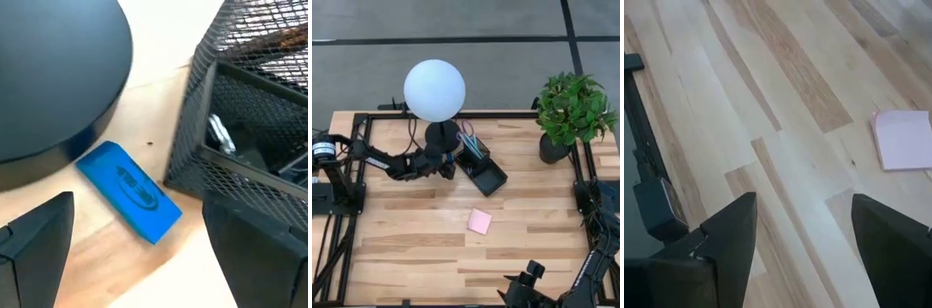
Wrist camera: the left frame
Query: how far is the small flat blue rectangular block at (128, 189) in front of gripper along the direction its pointing
Measure in centimeters. No need to be exact.
Result: Around 1 cm forward.
